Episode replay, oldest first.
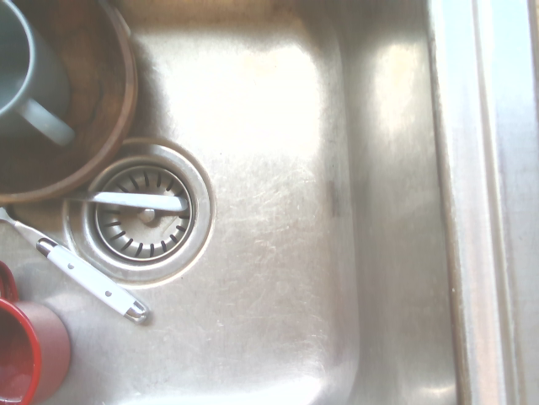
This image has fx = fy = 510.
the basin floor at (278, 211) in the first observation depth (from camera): 405 millimetres.
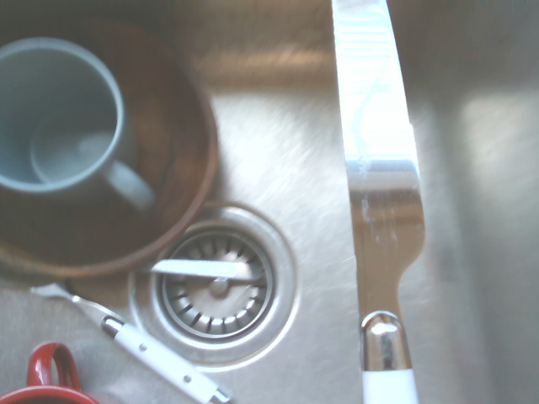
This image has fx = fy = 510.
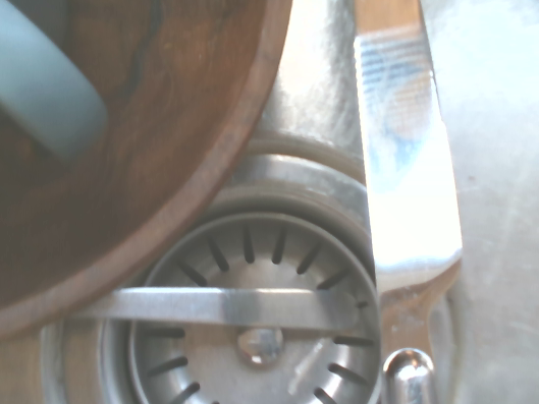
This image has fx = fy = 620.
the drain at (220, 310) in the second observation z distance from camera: 367 millimetres.
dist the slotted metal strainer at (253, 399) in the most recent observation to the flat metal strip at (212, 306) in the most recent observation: 32 millimetres.
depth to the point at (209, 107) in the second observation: 350 millimetres.
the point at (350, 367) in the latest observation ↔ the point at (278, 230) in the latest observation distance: 46 millimetres.
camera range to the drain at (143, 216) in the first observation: 407 millimetres.
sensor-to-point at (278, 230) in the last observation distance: 185 millimetres.
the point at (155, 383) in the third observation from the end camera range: 395 millimetres.
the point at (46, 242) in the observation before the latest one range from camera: 357 millimetres.
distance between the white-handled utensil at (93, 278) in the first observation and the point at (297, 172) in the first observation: 177 millimetres.
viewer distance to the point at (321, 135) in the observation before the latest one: 390 millimetres.
